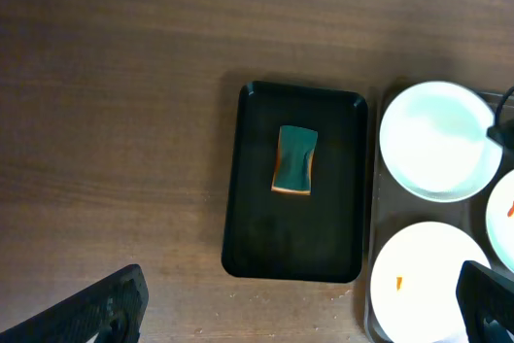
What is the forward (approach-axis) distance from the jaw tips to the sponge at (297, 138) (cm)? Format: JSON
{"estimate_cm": 35.8}

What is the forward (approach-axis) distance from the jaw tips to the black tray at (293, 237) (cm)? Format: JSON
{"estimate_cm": 29.8}

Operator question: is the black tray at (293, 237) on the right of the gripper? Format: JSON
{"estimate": false}

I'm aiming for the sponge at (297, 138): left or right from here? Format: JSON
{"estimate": "left"}

